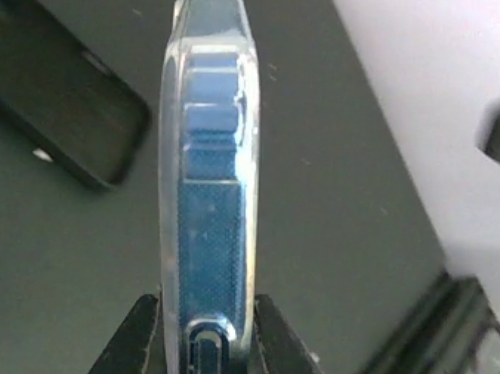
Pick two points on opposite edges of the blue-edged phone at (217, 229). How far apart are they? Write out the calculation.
Actual size ≈ 1.1 cm
Edge pixels: (162, 228), (255, 230)
Size in pixels = √((255 − 162)² + (230 − 228)²) = 93 px
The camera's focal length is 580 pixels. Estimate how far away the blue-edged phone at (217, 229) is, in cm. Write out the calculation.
Depth = focal length × actual size / size in pixels = 580 × 1.1 / 93 = 6.9 cm
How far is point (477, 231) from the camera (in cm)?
72.5
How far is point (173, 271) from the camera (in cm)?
7.1
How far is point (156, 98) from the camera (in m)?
0.408
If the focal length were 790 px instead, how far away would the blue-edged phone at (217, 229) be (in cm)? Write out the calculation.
Depth = focal length × actual size / size in pixels = 790 × 1.1 / 93 = 9.3 cm
